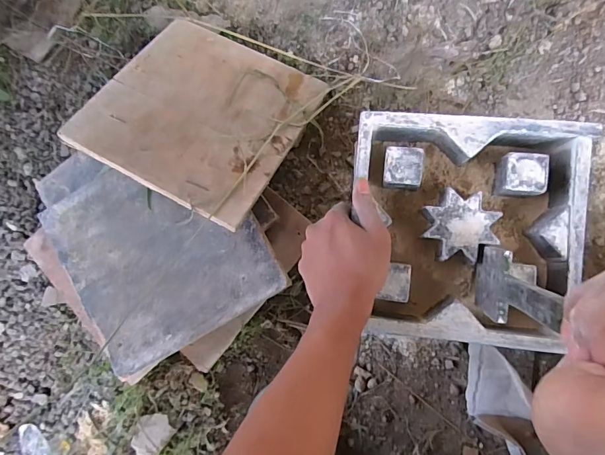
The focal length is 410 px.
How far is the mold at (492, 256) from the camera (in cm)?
44.0
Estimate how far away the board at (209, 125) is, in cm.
52.2
